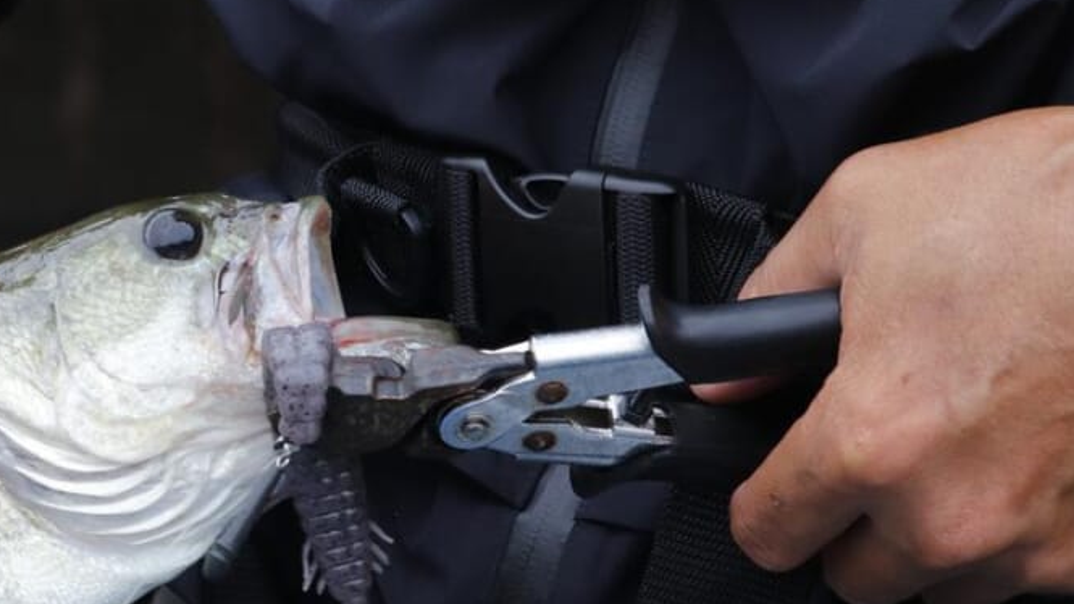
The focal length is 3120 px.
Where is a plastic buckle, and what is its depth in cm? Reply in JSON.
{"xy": [556, 247], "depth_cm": 89.7}
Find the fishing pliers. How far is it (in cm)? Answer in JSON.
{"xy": [596, 393], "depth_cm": 85.1}
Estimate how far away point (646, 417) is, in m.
0.857
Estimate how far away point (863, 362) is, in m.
0.801
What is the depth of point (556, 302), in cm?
91.1
